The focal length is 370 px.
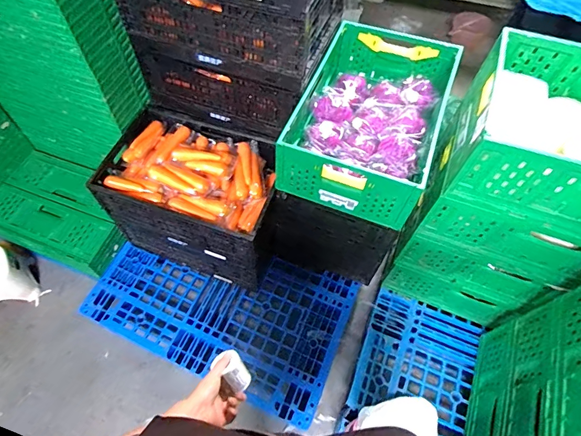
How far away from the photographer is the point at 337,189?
1066 mm

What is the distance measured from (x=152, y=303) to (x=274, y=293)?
0.485 m

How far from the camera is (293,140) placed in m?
1.184

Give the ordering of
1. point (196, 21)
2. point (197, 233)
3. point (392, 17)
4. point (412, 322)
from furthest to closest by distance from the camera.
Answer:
point (392, 17)
point (412, 322)
point (197, 233)
point (196, 21)

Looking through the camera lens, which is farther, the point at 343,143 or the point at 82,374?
the point at 82,374

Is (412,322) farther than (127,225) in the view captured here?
Yes

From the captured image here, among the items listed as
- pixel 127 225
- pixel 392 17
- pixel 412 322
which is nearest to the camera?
pixel 127 225

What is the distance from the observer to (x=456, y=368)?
139.7 centimetres

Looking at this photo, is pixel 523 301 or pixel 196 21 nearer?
pixel 196 21

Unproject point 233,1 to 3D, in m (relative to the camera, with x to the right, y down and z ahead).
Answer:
(-0.141, -0.537, 0.912)

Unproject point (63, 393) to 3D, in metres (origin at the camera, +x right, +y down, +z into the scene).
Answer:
(-0.856, 0.663, 1.336)

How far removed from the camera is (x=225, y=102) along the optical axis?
1.243 m

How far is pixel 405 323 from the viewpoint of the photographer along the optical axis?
1443 millimetres

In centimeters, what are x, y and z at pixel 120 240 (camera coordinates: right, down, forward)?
(-69.3, 9.1, 146.0)

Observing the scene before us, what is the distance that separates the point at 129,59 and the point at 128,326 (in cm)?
96.2

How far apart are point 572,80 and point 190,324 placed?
54.43 inches

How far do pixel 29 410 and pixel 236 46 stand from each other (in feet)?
4.763

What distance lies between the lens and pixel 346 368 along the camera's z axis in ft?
4.924

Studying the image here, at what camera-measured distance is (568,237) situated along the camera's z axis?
949 millimetres

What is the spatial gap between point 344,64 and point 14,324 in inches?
64.24

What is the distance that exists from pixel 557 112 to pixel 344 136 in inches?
20.56

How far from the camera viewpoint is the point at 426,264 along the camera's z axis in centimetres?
124.8

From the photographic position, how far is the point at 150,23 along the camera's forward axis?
1.080 metres
